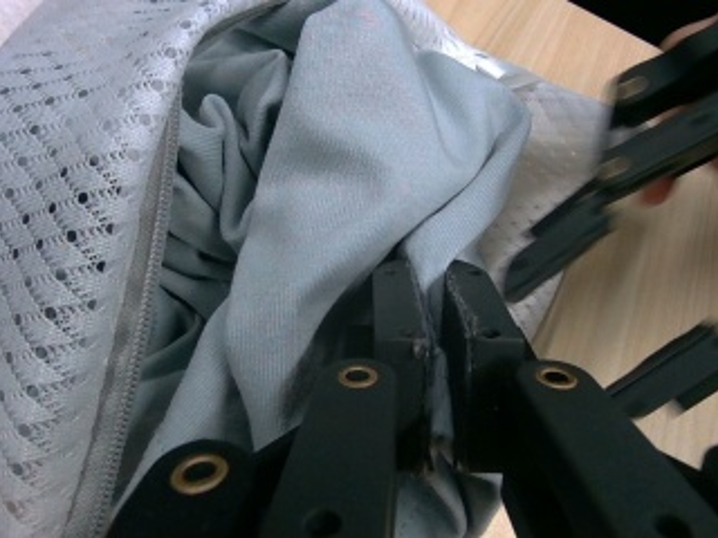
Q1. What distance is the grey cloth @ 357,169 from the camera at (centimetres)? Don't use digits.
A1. ten centimetres

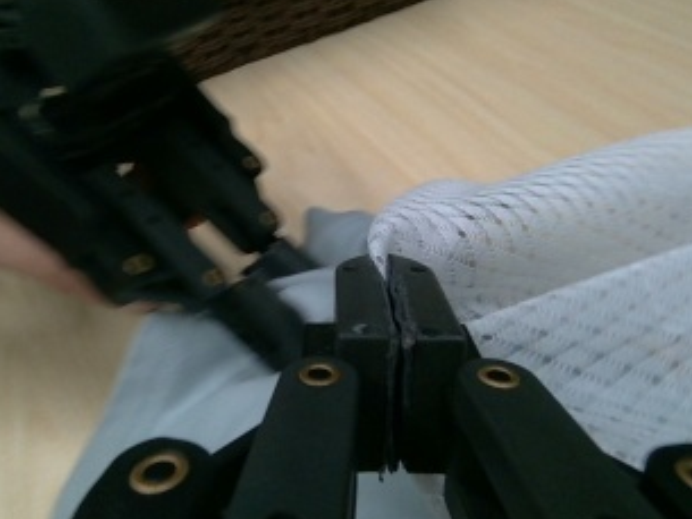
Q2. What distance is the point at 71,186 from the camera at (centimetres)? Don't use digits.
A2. thirteen centimetres

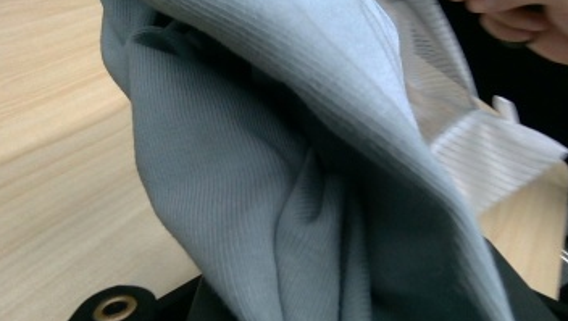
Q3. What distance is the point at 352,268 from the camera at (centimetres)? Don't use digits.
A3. seven centimetres

